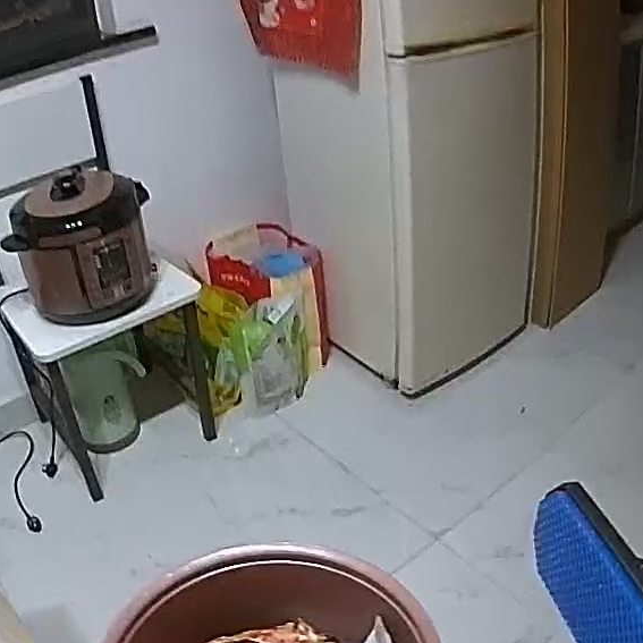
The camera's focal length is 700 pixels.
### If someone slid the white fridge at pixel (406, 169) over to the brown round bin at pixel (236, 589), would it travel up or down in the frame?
down

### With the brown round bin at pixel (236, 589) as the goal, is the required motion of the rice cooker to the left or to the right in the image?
right

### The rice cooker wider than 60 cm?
No

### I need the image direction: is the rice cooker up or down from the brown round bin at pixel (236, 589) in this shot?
up

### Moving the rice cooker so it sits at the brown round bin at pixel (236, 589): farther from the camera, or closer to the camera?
closer

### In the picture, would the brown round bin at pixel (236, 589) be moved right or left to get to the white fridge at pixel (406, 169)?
right

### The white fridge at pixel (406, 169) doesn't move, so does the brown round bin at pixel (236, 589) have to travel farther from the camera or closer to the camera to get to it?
farther

